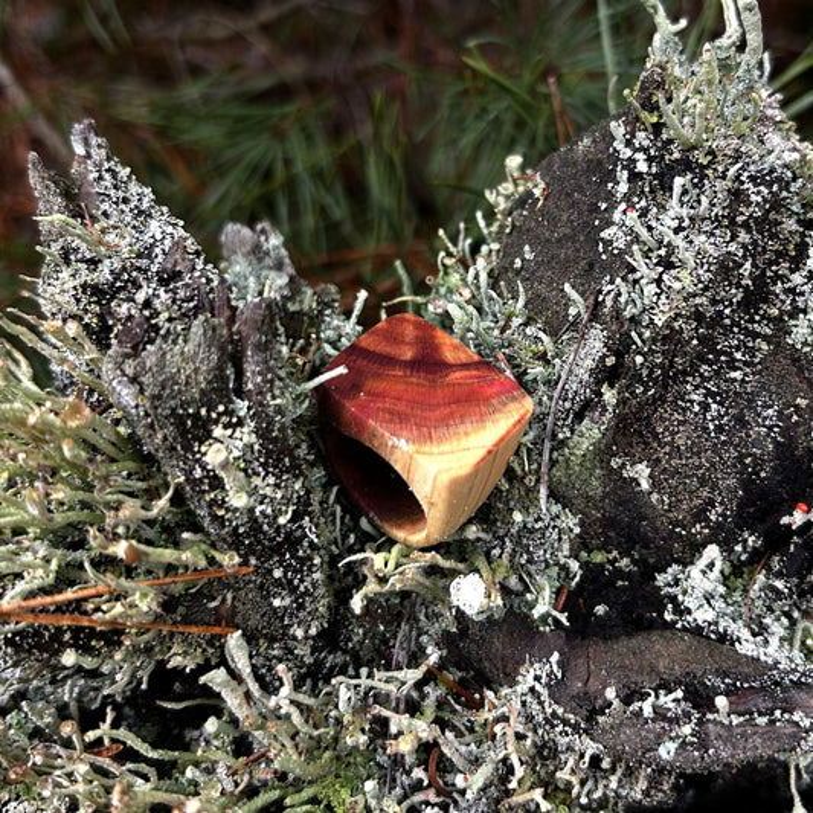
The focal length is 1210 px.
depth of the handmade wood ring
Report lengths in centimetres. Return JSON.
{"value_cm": 15.3}

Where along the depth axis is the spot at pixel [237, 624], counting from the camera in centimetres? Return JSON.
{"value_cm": 16.4}

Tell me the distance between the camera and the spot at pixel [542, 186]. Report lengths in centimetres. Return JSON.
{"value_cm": 17.9}

